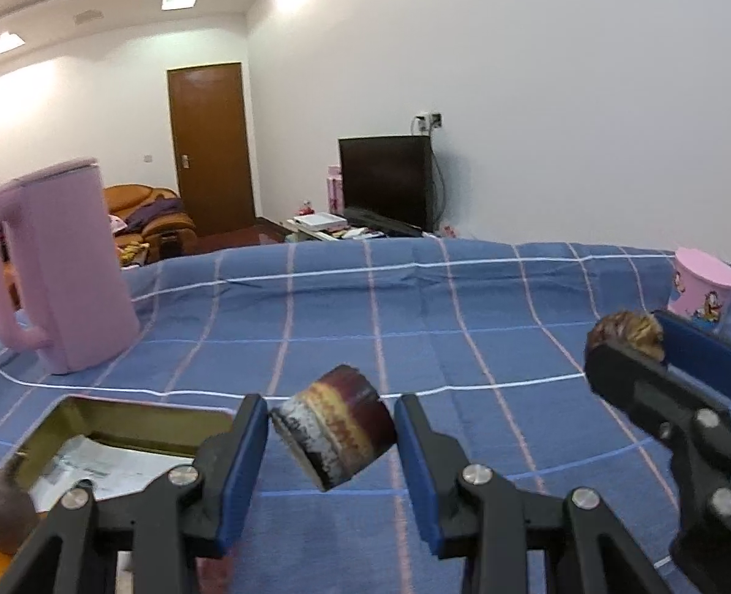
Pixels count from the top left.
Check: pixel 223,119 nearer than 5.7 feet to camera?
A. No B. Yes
A
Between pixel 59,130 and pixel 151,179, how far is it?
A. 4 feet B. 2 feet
A
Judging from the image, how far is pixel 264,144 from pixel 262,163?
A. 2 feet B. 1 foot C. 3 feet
B
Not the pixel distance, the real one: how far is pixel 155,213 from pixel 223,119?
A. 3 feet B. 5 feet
B
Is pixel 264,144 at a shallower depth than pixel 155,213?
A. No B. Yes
A
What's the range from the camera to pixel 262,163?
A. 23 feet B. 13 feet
B
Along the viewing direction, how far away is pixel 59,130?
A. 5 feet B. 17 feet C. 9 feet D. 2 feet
C
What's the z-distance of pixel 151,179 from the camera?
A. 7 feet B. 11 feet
B
